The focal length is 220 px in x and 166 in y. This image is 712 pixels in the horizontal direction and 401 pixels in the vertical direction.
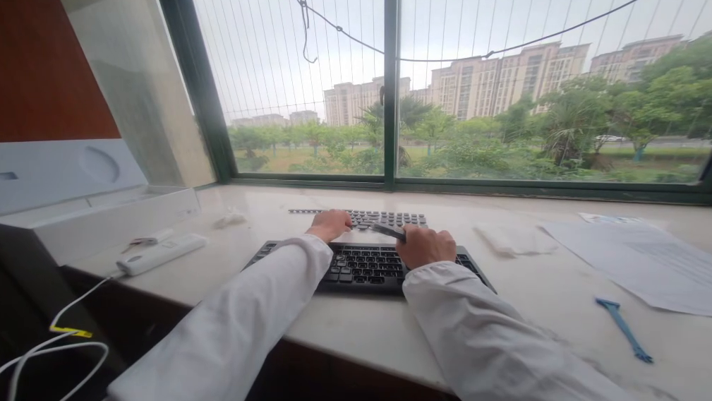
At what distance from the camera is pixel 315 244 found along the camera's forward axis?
1.226 ft

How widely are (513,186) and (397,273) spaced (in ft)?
2.336

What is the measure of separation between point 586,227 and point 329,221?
2.024ft

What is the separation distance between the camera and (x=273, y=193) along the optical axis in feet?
3.135

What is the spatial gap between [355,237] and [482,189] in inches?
24.33

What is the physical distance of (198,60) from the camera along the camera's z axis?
892 millimetres

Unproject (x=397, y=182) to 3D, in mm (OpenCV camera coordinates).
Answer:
(173, -98, 924)

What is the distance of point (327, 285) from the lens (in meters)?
0.374

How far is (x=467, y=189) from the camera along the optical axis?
88.4cm

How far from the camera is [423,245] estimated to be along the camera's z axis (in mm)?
360

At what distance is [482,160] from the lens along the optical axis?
15.955 feet

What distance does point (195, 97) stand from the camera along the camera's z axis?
989 mm

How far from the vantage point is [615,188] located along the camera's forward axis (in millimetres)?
774

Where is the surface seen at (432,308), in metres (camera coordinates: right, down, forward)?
(0.096, 0.179, 0.295)

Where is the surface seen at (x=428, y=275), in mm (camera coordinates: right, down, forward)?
(97, 133, 312)

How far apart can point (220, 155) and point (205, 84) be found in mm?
444
